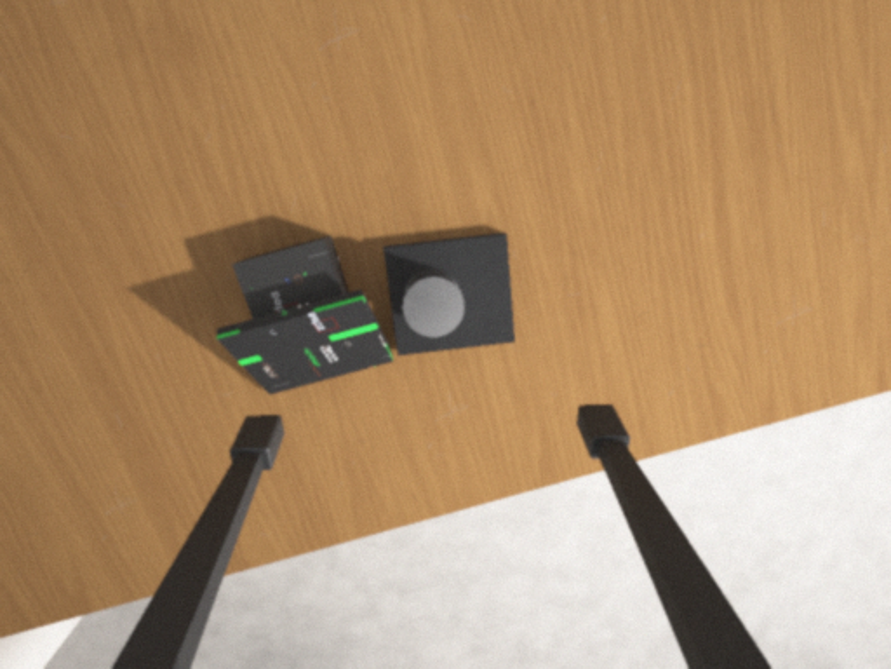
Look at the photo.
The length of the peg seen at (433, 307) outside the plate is 1.5 inches.
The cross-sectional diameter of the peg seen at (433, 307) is 1.6 inches.
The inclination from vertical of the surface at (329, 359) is 50°.
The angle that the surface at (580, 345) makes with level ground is 0°.
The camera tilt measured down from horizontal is 74°.
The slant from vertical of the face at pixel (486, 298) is 90°.
